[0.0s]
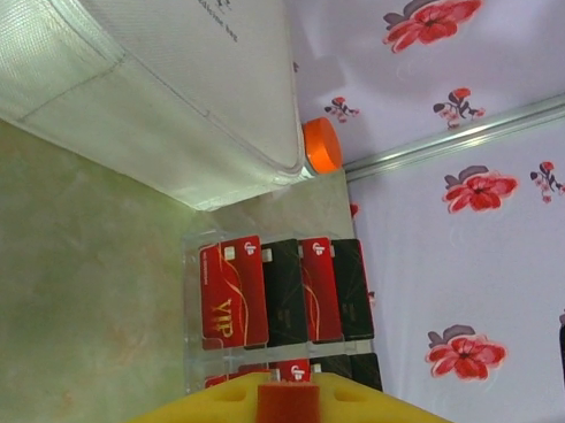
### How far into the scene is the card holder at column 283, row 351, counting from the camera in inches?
approx. 13.6 inches

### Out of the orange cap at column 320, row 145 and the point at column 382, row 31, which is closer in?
the orange cap at column 320, row 145

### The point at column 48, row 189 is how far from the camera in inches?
approx. 10.5 inches

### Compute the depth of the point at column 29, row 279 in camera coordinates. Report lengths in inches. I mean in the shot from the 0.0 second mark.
approx. 9.5 inches

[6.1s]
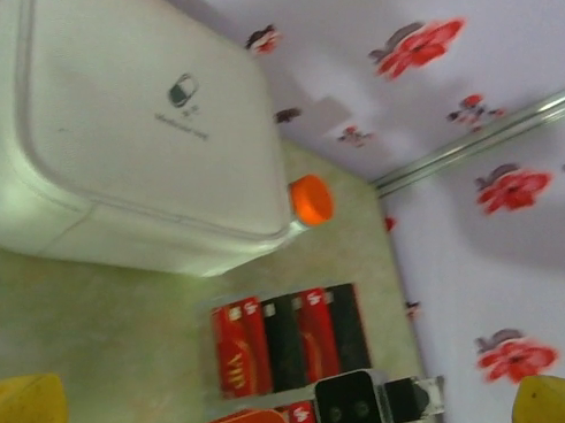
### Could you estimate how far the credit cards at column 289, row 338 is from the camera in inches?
approx. 16.3 inches

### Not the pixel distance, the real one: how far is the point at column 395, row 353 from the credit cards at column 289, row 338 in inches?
approx. 13.5 inches

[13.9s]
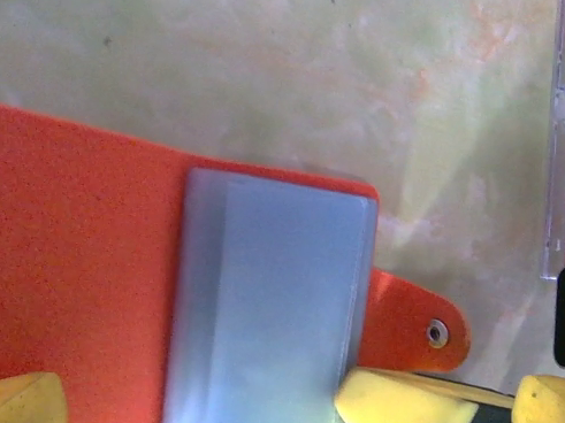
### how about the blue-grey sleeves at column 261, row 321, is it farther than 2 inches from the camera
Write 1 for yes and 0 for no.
1

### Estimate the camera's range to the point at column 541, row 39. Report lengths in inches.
approx. 9.0 inches

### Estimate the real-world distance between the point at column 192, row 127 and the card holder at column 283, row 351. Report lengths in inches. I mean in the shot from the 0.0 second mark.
approx. 7.2 inches

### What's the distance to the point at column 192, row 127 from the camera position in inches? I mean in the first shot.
approx. 10.8 inches

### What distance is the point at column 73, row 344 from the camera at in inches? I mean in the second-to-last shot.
approx. 13.0 inches

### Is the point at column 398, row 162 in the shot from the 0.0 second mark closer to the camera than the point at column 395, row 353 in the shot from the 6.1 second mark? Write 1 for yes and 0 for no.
0

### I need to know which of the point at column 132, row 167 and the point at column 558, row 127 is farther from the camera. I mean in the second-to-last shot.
the point at column 558, row 127

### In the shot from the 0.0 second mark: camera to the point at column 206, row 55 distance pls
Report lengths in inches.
approx. 11.5 inches

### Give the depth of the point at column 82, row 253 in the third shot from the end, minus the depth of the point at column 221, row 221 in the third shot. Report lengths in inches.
6.5 inches

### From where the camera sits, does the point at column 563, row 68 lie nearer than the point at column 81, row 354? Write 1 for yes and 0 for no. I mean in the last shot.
0

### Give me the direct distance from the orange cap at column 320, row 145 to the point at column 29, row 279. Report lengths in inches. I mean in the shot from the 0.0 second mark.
approx. 10.2 inches

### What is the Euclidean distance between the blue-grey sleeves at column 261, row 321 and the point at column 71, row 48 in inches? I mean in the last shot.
approx. 3.3 inches

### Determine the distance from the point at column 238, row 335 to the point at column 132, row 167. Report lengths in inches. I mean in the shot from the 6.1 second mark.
approx. 7.4 inches

